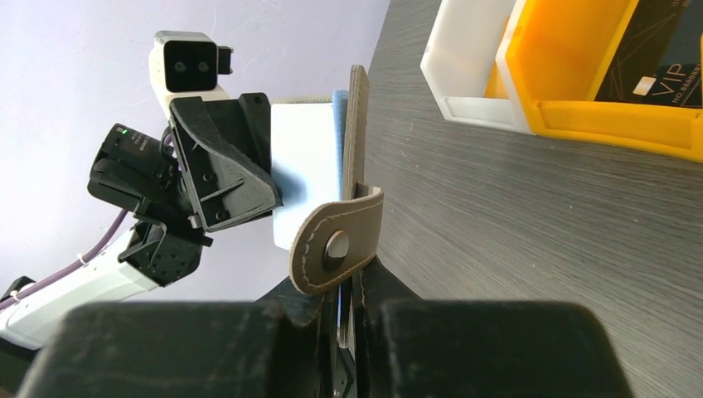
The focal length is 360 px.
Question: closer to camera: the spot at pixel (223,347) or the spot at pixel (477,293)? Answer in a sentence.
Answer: Weighing the spot at pixel (223,347) against the spot at pixel (477,293) for camera distance, the nearer is the spot at pixel (223,347).

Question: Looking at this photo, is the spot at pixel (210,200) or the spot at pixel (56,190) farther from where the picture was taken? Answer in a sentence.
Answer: Of the spot at pixel (210,200) and the spot at pixel (56,190), the one farther from the camera is the spot at pixel (56,190).

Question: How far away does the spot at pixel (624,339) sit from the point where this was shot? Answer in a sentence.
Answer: The distance from the camera to the spot at pixel (624,339) is 212 mm.

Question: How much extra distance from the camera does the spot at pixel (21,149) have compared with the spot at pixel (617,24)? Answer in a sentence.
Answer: The spot at pixel (21,149) is farther from the camera than the spot at pixel (617,24) by 372 mm.

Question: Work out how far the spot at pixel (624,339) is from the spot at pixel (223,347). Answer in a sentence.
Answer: The distance of the spot at pixel (624,339) from the spot at pixel (223,347) is about 261 mm.

